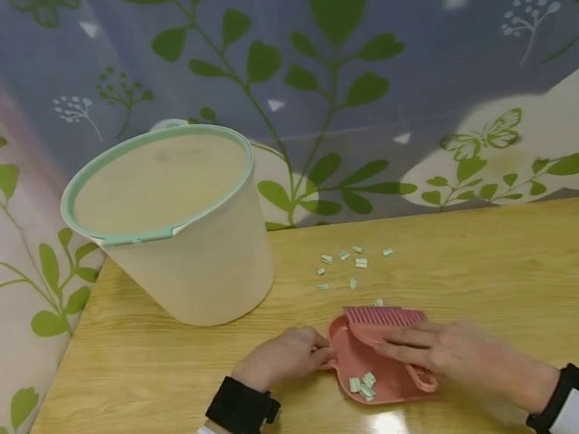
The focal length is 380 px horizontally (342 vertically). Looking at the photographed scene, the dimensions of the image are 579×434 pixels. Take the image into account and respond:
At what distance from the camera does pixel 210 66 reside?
50.8cm

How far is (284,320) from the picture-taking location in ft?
2.009

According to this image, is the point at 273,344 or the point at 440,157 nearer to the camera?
the point at 273,344

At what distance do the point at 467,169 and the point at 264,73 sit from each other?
14.86 inches

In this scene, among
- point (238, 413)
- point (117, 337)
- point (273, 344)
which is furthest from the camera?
point (117, 337)

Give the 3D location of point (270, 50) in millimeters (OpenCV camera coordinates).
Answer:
(-25, -241, 488)

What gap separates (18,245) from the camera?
1.866 ft

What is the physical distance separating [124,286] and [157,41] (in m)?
0.498

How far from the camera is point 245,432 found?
408mm

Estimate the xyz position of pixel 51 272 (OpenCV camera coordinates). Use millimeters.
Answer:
(-404, 105, 628)

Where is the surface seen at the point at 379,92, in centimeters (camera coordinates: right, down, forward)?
(12.3, -19.1, 52.5)

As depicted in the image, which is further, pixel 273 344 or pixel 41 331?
pixel 41 331

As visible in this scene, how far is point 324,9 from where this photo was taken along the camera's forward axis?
438 millimetres

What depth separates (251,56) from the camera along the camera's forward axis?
1.632ft

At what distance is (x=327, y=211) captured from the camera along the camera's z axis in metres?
0.727

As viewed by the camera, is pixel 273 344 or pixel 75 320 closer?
pixel 273 344

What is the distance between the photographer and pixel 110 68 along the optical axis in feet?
1.705

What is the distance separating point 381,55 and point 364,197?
0.289 m

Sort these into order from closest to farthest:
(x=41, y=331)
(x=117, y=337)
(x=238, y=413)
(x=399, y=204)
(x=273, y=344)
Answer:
1. (x=238, y=413)
2. (x=273, y=344)
3. (x=41, y=331)
4. (x=117, y=337)
5. (x=399, y=204)

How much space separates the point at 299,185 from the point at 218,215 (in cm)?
26.7

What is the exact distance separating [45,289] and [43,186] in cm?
19.2

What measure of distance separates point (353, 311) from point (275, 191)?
0.271 metres

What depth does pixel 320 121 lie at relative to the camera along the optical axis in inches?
22.30
